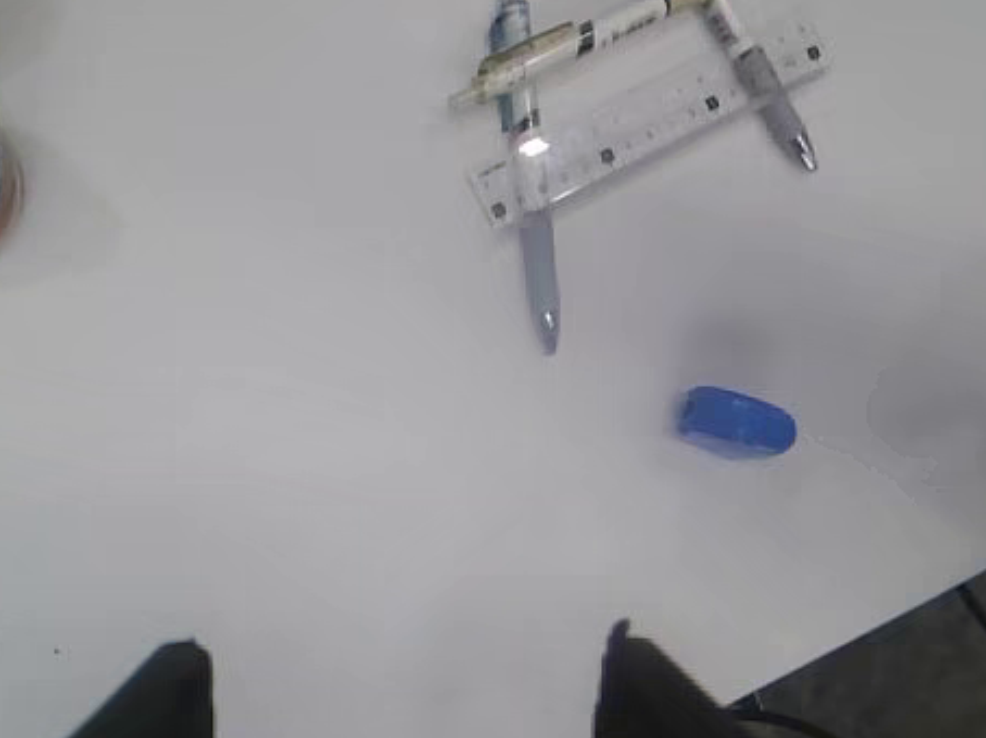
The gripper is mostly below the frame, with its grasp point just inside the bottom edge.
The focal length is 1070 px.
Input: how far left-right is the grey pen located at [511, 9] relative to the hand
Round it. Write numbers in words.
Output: Four centimetres to the right
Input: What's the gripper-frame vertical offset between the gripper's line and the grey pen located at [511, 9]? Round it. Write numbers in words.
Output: Eight centimetres up
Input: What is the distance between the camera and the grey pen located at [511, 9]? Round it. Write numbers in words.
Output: Forty-two centimetres
